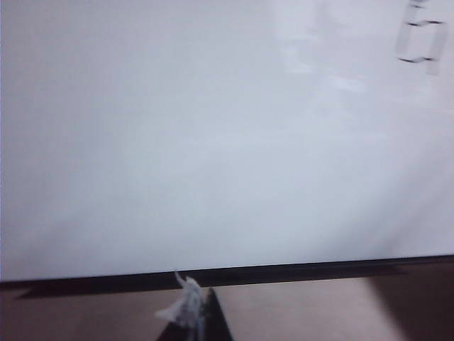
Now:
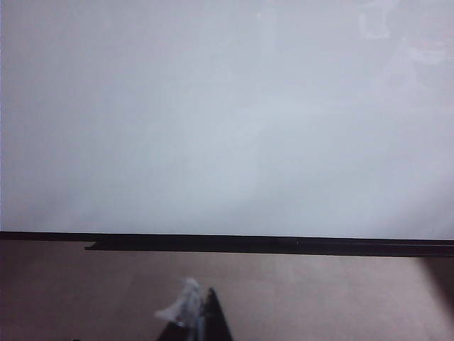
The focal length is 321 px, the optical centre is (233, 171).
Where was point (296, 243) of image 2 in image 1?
[245, 273]
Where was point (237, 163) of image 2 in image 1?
[183, 197]
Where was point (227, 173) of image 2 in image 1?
[174, 207]
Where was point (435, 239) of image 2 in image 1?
[371, 260]
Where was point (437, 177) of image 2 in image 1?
[367, 203]
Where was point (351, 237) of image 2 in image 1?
[296, 264]
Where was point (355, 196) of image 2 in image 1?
[297, 224]
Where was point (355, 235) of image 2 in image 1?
[300, 261]
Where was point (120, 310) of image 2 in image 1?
out of view
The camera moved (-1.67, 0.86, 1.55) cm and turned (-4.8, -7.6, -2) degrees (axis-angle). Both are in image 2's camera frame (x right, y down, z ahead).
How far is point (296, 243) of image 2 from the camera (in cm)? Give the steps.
Match in image 1: (245, 273)
Lens distortion: small
With the camera's turn undone = (245, 273) rotated by (4.8, 7.6, 2) degrees = (284, 246)
Disparity in x = 284 - 296 = -12 px
Pixels from centre = 284 - 233 = 51 px
Depth = (focal length * move right - pixels from centre * move ahead) / disparity = (321 * (-1.67) - 51 * 1.55) / (-12) = (-536.07 - 79.05) / (-12) = -615.12 / (-12) = 51.3 cm
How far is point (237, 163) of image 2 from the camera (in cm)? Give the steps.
Match in image 1: (183, 197)
Lens distortion: small
With the camera's turn undone = (183, 197) rotated by (4.8, 7.6, 2) degrees = (226, 169)
Disparity in x = 226 - 237 = -11 px
Pixels from centre = 226 - 233 = -7 px
Depth = (focal length * move right - pixels from centre * move ahead) / disparity = (321 * (-1.67) - (-7) * 1.55) / (-11) = (-536.07 - (-10.85)) / (-11) = -525.22 / (-11) = 47.7 cm
